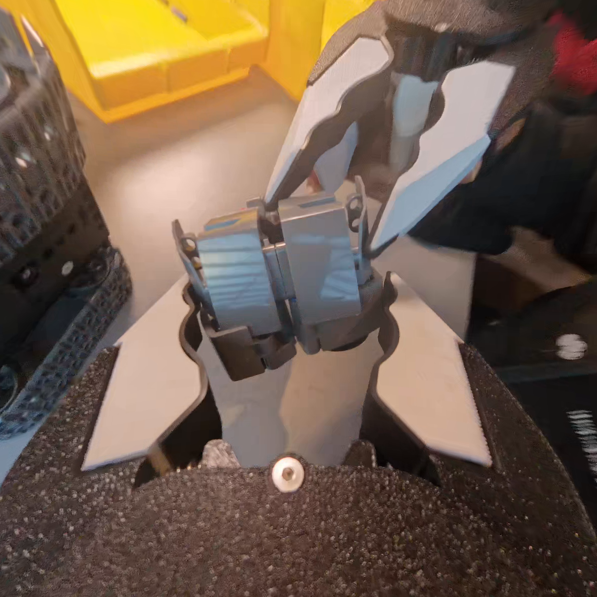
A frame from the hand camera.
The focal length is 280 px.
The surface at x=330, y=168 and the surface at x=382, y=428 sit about 5 in from each other.
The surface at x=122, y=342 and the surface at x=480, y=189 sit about 13 in from each other.
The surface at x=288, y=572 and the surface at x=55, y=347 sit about 7 in from each other.
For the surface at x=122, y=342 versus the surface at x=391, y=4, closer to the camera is the surface at x=122, y=342.
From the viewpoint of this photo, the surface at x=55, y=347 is 6 in away.
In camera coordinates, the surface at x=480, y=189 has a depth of 11 in.
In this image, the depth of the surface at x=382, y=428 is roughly 3 in.
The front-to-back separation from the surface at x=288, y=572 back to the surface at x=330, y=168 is 5 in.
